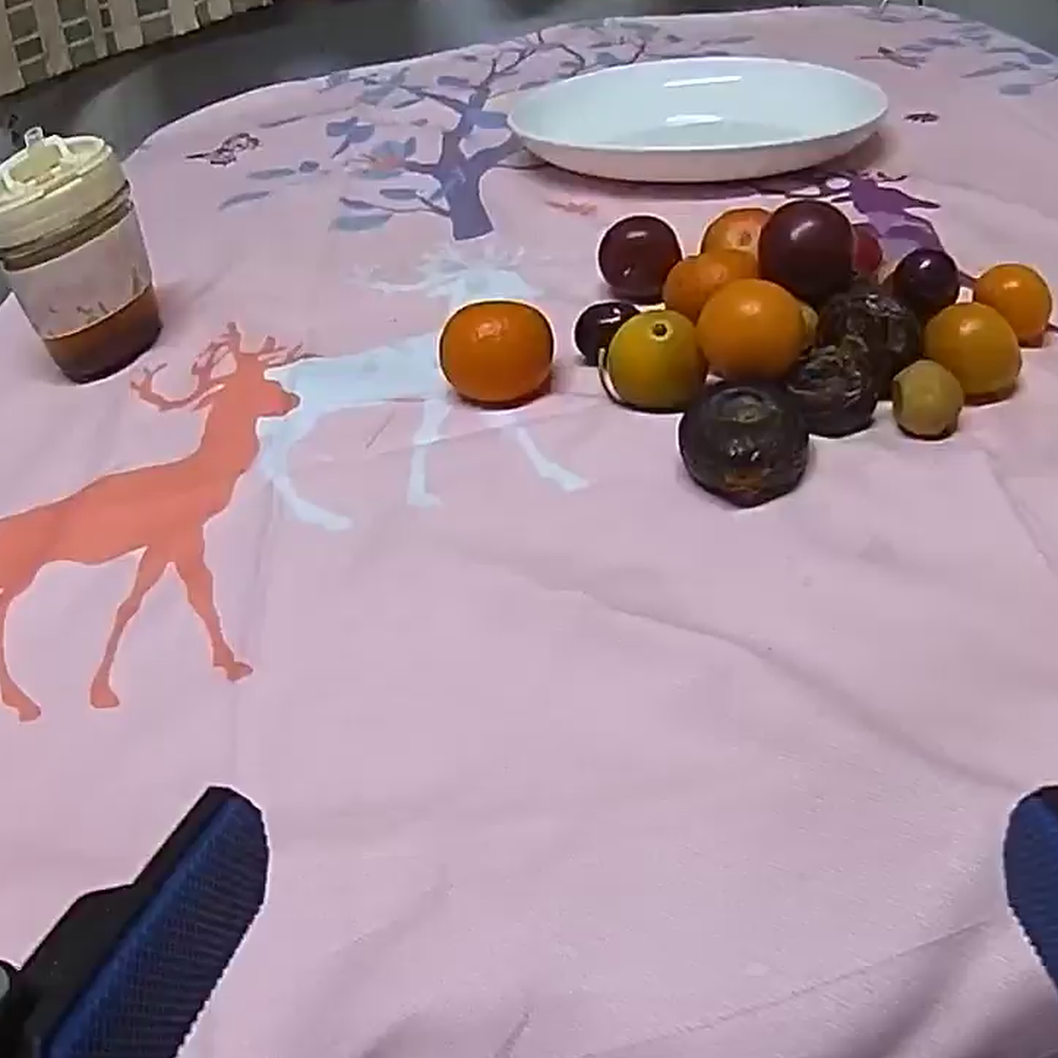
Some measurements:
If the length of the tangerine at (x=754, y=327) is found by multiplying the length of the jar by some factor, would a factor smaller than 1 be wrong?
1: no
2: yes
1
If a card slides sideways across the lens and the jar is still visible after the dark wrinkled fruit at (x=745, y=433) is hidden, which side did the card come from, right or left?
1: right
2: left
1
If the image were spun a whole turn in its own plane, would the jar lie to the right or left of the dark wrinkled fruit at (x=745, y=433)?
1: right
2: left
2
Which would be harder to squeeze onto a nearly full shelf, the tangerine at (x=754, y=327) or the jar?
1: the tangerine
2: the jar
2
